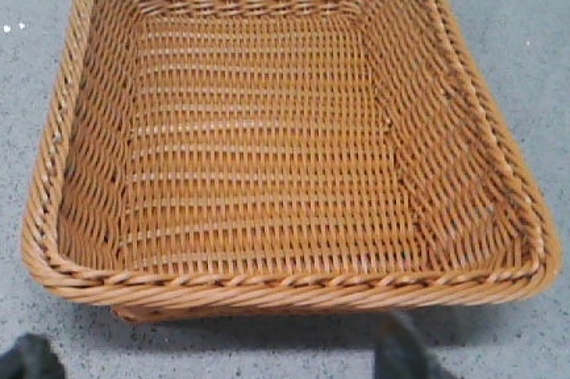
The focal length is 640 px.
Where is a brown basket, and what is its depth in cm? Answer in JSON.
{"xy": [275, 137], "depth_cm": 41.5}
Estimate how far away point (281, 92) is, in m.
0.447
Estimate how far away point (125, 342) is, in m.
0.327
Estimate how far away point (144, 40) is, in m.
0.485
